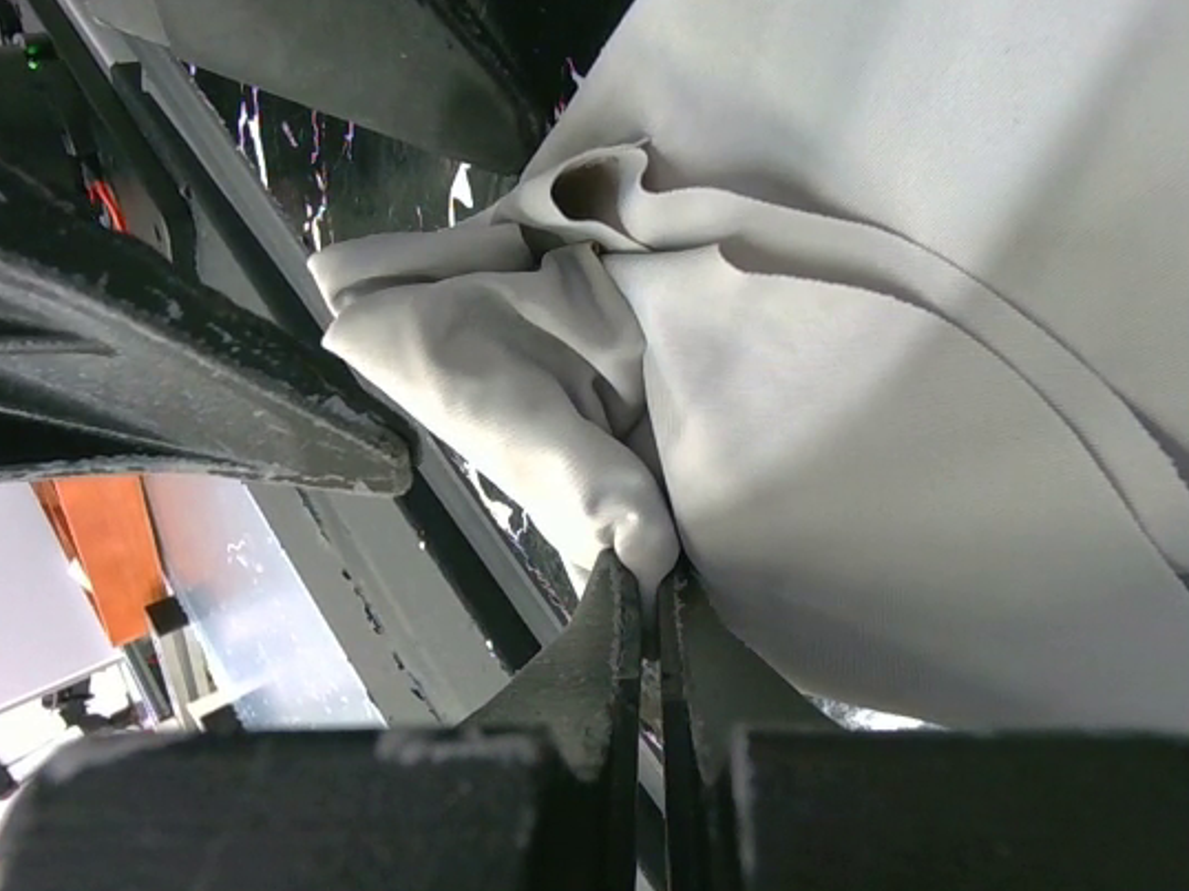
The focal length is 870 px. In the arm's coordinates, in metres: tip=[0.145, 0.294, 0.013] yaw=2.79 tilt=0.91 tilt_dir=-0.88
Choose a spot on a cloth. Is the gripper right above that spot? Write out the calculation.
Cloth: at (909, 290)
Where the gripper would land: (654, 568)
Gap right in the picture ≈ 0.043 m
Gap up in the picture ≈ 0.058 m
Picture right, in the arm's axes = (cos(yaw), sin(yaw)) = (cos(2.79), sin(2.79)) = (-0.939, 0.344)
Picture up, in the arm's axes = (-sin(yaw), cos(yaw)) = (-0.344, -0.939)
Move = gap right · picture right + gap up · picture up = 0.043 · (-0.939, 0.344) + 0.058 · (-0.344, -0.939) = (-0.060, -0.040) m
Goal = tip + move = (0.145, 0.294) + (-0.060, -0.040) = (0.085, 0.254) m
Distance to move = √((-0.060)² + (-0.040)²) = 0.072 m
Lined up (within 0.02 m)? 0.072 ≥ 0.02, so no
